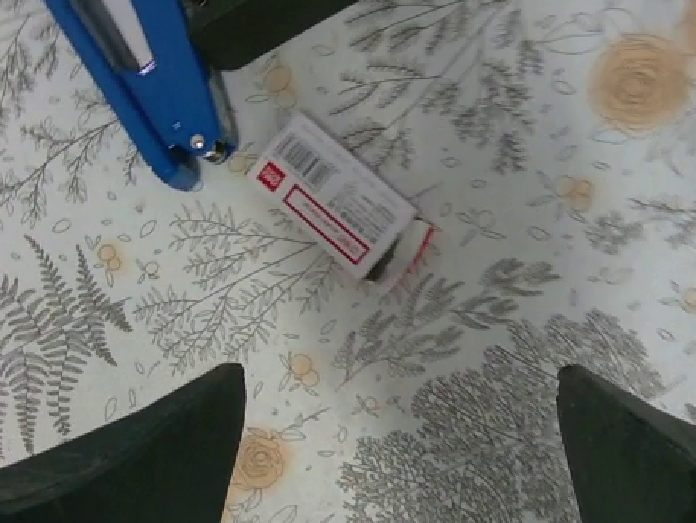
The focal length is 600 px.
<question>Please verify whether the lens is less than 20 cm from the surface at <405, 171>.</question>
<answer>no</answer>
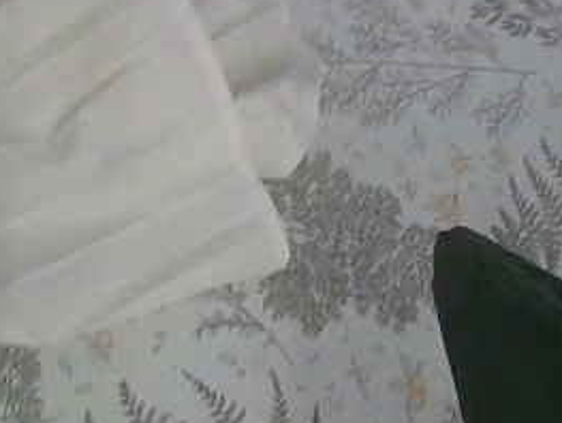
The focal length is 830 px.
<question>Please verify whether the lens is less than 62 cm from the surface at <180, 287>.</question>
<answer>yes</answer>
